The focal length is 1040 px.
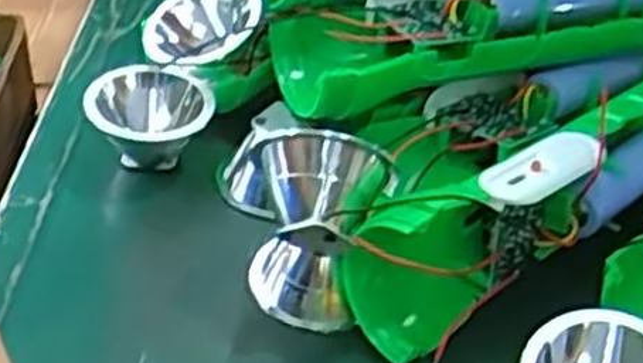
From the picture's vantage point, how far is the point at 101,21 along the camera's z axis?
0.444m

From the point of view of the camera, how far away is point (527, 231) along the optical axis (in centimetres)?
31.8

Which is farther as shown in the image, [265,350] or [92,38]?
[92,38]

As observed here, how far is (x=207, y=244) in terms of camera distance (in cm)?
34.5

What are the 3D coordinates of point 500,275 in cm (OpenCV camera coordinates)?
(5.5, 2.9, 31.8)

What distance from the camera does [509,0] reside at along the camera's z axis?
37.2cm

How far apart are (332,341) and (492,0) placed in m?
0.138

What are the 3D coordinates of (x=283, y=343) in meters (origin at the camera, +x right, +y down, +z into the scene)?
(-0.011, 0.049, 0.312)

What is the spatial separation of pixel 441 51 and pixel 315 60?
4.5 centimetres

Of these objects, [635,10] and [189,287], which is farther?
[635,10]

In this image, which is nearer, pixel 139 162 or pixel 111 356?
pixel 111 356

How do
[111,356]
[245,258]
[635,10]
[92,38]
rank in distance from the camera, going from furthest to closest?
[92,38], [635,10], [245,258], [111,356]

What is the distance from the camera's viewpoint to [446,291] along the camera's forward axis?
1.038 feet

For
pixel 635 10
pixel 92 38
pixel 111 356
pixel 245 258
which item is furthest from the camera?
pixel 92 38

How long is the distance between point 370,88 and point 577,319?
10.7 cm

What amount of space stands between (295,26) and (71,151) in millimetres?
93

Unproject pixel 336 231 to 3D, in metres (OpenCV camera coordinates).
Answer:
(0.004, 0.014, 0.289)

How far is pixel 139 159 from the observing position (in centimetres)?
36.5

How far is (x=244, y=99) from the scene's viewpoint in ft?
1.243

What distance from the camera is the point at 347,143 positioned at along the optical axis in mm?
292

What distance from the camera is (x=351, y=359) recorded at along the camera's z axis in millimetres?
309

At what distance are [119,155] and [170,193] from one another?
24 millimetres

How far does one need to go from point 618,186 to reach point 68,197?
185mm
